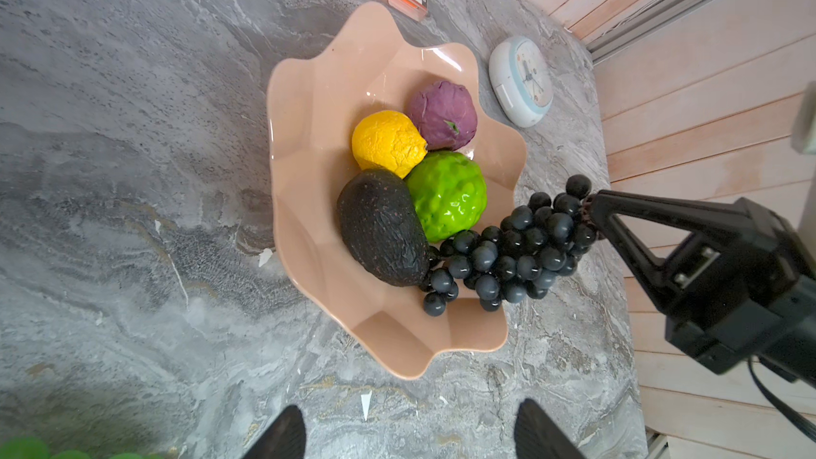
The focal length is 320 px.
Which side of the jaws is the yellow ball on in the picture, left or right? left
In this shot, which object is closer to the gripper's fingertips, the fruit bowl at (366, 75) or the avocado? the avocado
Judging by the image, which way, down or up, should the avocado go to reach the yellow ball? up
